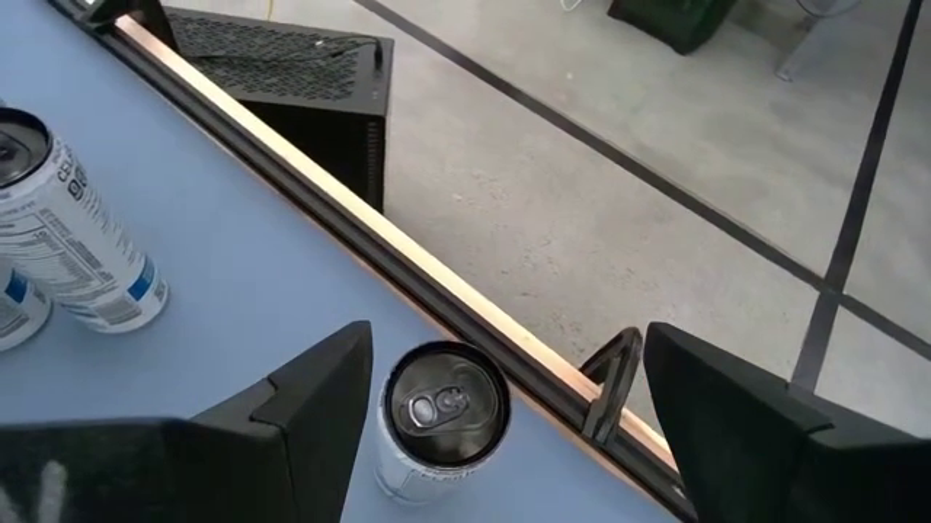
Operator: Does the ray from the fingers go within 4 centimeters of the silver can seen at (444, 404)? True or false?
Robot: False.
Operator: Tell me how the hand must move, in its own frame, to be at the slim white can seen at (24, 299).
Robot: Left: 30.4 centimeters, down: 7.4 centimeters and forward: 17.8 centimeters.
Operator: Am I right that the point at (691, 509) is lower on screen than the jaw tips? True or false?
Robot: True.
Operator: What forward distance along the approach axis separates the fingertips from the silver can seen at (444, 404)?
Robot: Approximately 6.5 centimeters.
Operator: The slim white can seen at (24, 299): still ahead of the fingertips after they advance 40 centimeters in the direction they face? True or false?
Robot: False.
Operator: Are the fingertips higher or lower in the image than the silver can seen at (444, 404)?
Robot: Higher.
